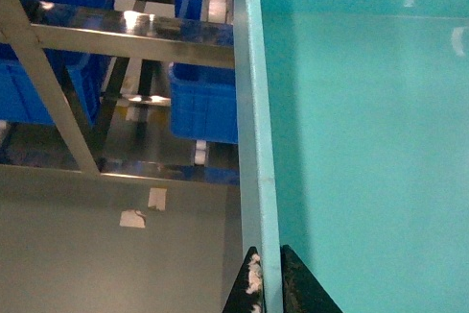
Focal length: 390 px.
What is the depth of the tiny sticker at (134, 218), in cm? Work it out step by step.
Real span ≈ 6.5 cm
Edges: (120, 218), (145, 218)
Span in the image = 145 − 120 = 25 px
Distance from the camera = focal length × real span / span in the image = 390 × 6.5 / 25 = 101.4 cm
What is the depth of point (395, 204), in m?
0.193
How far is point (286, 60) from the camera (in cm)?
20.9
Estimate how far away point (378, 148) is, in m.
0.201
